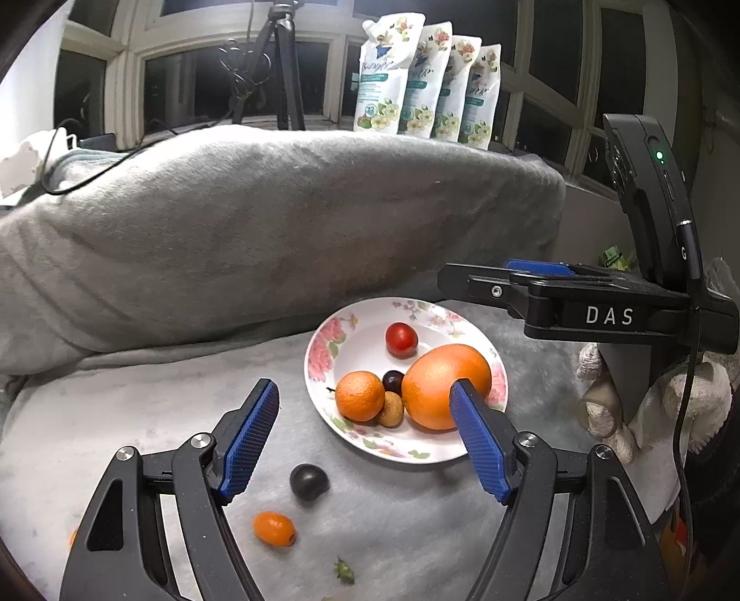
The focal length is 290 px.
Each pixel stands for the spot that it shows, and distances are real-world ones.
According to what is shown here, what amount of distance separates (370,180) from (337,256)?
7.3cm

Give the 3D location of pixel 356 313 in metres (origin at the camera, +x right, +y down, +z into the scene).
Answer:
(-0.014, 0.013, 0.286)

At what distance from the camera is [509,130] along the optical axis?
1.107 meters

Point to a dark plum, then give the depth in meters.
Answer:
(308, 482), 0.157 meters

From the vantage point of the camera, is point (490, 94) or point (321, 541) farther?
point (490, 94)

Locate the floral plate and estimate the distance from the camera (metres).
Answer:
(324,342), 0.251 metres

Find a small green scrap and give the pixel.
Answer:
[345, 571]

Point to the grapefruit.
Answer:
[445,384]

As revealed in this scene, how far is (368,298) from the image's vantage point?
1.014 feet

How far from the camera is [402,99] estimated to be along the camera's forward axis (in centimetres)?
34.8

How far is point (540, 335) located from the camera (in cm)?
8.6

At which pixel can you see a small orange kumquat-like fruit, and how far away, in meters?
(274, 528), 0.127 meters

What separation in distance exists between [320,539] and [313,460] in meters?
0.063

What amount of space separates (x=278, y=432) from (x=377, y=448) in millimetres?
82

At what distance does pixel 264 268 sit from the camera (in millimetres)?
226

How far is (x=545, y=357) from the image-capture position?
295mm

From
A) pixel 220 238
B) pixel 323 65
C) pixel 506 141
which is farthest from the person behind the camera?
pixel 506 141

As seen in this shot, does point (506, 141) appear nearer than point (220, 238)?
No

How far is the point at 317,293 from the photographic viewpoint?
0.267 m

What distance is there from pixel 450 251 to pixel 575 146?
185.5 centimetres

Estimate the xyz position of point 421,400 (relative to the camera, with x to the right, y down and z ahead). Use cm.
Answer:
(3.7, 7.0, 19.0)

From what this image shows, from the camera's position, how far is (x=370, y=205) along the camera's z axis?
24.2 cm

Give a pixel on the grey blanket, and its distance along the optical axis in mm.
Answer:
[138,417], 177 mm
